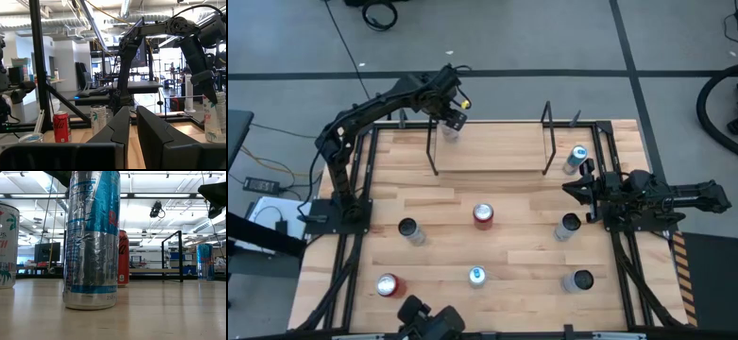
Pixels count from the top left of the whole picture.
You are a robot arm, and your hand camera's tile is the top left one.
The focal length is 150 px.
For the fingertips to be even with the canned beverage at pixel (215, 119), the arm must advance 0.28 m.
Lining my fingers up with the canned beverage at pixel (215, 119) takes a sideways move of 0.27 m to the right.
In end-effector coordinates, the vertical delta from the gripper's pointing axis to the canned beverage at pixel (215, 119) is 0.19 m down.
